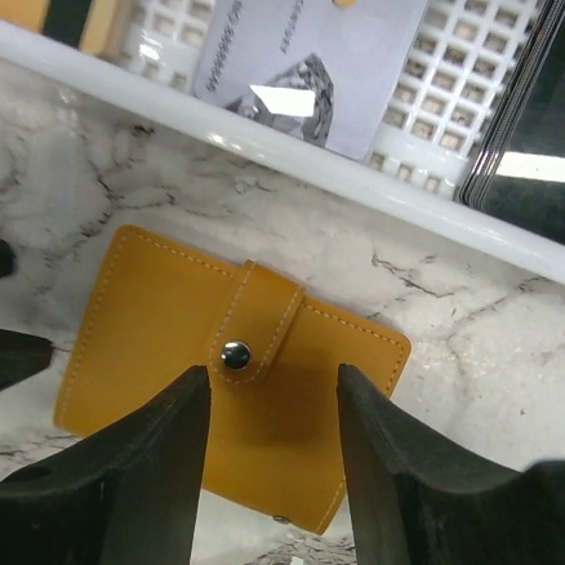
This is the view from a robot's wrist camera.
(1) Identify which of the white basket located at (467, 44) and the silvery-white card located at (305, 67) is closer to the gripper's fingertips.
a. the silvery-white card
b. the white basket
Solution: a
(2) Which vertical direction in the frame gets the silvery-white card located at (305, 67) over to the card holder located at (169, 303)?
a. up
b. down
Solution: b
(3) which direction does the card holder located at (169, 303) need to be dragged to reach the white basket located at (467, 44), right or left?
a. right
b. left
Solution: a
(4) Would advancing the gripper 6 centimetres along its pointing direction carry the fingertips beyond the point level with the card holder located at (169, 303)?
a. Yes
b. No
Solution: a
